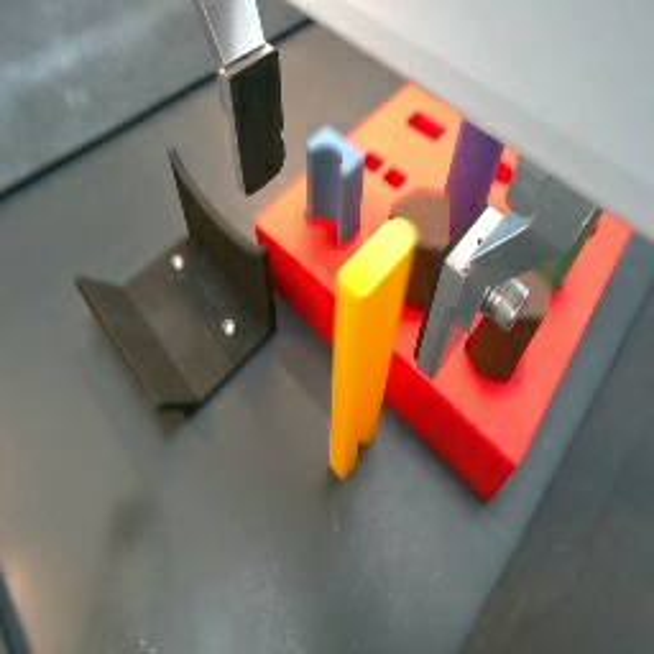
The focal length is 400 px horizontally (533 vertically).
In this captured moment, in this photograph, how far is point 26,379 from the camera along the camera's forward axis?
312 millimetres

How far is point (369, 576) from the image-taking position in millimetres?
252

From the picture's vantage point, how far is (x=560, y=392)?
12.25 inches

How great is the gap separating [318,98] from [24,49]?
0.314m

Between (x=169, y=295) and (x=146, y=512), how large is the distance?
0.450ft

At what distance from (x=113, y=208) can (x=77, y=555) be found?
0.832ft

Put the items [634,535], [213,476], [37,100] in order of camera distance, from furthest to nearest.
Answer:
[37,100] > [213,476] > [634,535]

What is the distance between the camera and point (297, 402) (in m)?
0.306

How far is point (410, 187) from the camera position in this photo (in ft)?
1.120

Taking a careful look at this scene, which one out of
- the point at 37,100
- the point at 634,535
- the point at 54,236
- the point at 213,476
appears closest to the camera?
the point at 634,535

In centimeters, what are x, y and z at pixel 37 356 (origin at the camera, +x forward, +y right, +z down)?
(32.2, -23.1, 1.8)

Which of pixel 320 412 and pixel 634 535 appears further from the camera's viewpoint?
pixel 320 412

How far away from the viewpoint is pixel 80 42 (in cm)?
43.3

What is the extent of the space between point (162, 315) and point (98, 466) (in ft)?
0.327

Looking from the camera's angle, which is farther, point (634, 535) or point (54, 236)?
point (54, 236)

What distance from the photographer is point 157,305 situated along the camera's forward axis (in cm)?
33.7

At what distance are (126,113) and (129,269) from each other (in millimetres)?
178

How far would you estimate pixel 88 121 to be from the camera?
17.22 inches

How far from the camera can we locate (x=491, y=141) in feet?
0.851

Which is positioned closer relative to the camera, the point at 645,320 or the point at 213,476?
the point at 213,476

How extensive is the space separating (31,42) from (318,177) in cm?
34.8

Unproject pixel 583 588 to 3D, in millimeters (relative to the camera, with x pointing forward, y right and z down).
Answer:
(211, 142, 105)

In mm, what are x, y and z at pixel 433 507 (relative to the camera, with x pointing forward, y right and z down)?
(271, 77, 92)
